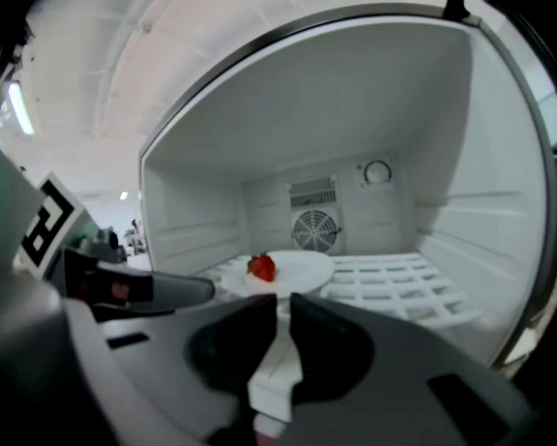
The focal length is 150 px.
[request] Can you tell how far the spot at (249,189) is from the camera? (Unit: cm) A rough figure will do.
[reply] About 33 cm from the camera.
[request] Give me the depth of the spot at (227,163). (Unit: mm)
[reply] That's 233 mm.
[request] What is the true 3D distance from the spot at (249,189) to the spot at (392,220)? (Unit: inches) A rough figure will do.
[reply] The distance is about 11 in.
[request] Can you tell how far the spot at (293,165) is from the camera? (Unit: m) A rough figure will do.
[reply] About 0.27 m.
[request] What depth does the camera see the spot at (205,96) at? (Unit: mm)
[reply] Estimated at 88 mm.
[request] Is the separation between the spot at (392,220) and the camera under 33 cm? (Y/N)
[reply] Y
